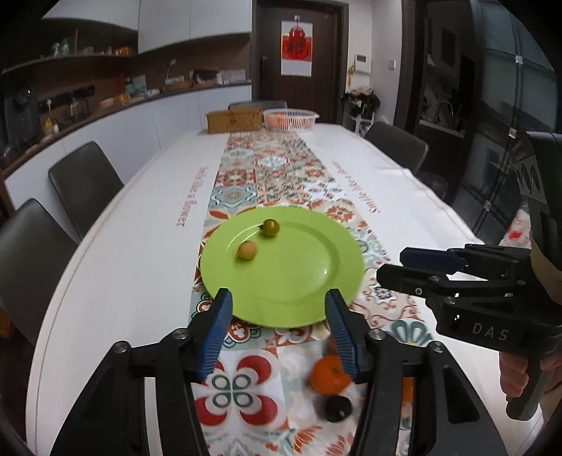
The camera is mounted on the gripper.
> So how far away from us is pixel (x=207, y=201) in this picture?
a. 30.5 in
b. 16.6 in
b
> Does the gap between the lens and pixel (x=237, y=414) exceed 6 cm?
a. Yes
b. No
a
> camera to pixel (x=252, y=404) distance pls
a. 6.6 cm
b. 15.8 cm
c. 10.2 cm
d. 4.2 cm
b
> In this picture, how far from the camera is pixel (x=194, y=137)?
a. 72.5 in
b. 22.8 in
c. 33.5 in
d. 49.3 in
c
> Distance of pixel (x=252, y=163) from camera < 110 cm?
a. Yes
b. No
a
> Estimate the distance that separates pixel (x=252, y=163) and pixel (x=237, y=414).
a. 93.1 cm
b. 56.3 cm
b
